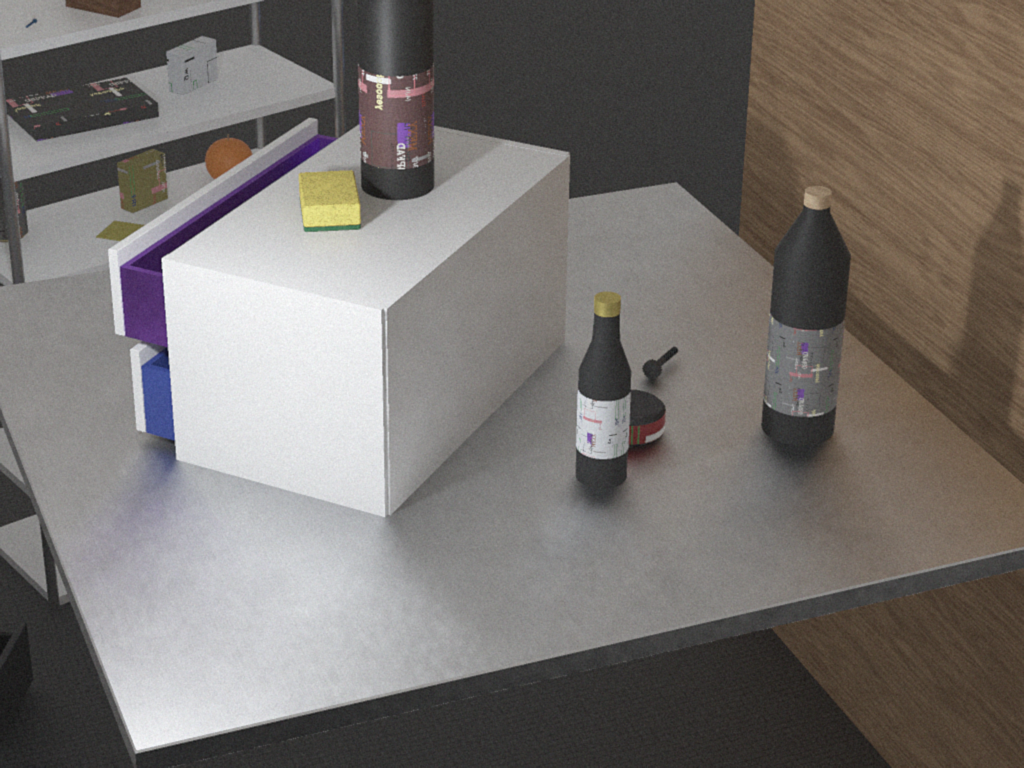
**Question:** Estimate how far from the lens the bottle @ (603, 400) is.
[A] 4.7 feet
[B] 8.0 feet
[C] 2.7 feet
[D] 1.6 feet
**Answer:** [B] 8.0 feet

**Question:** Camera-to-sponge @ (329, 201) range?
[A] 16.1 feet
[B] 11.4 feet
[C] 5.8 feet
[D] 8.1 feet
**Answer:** [D] 8.1 feet

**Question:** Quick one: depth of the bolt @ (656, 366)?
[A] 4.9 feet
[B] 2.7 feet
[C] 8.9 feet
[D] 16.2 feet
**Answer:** [C] 8.9 feet

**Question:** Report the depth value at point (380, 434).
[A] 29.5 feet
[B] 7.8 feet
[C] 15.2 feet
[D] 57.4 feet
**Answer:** [B] 7.8 feet

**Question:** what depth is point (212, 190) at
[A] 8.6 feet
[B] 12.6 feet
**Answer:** [A] 8.6 feet

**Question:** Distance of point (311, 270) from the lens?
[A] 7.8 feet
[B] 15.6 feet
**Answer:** [A] 7.8 feet

